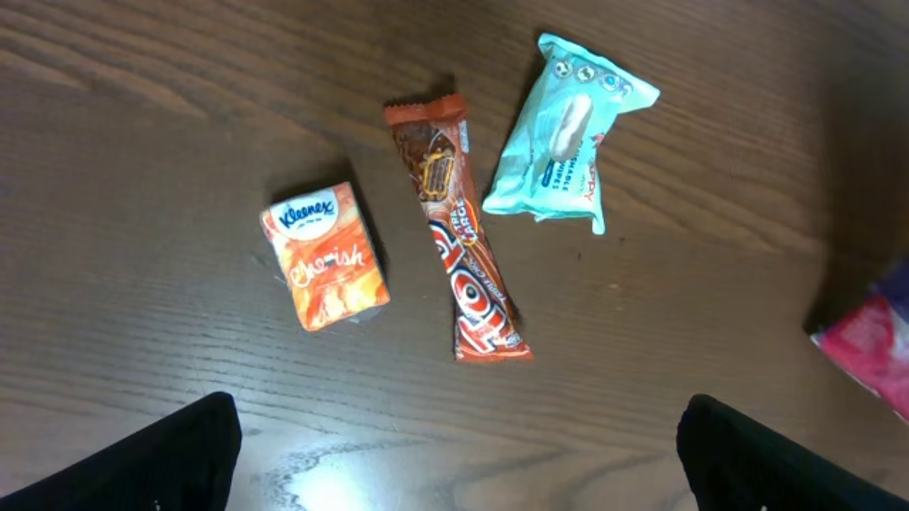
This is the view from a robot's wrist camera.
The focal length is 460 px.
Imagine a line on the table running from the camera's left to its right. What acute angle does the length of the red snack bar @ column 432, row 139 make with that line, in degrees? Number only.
75
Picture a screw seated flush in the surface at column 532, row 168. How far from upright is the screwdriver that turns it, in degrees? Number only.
53
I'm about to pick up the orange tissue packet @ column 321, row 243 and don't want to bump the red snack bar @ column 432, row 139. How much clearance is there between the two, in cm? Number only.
3.3
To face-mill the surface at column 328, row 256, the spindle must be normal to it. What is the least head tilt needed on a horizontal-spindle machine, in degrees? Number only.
83
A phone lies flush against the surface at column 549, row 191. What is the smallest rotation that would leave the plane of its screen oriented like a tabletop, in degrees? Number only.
40
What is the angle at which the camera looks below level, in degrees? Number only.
74
